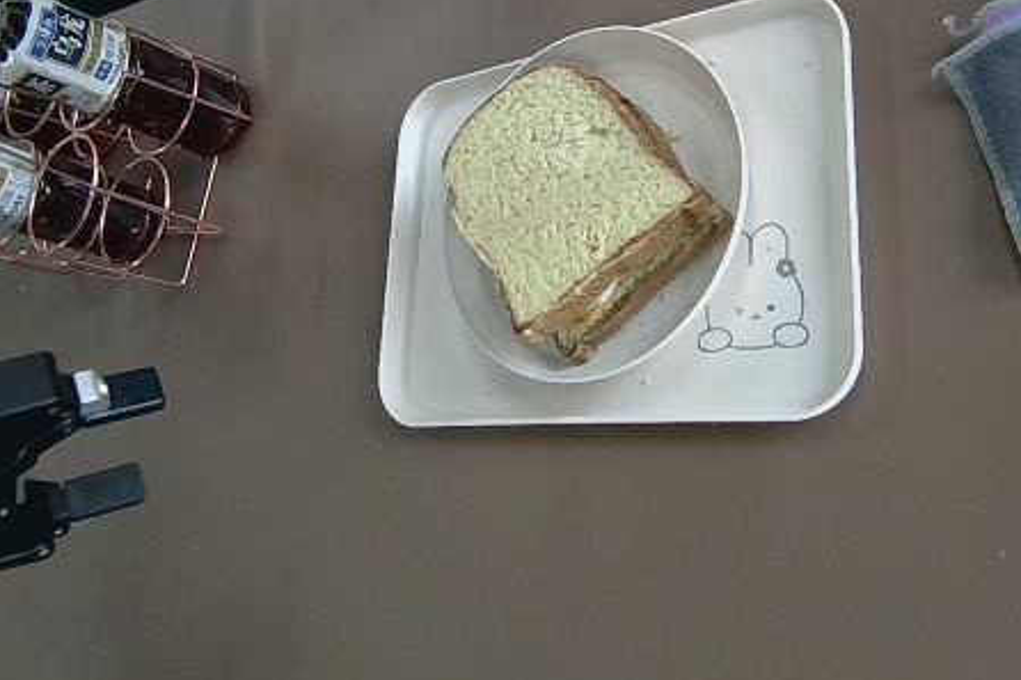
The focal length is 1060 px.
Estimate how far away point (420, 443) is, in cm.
63.9
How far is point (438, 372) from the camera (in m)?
0.641
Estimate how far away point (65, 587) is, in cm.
81.6
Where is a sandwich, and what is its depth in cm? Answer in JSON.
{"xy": [575, 200], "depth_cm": 54.6}
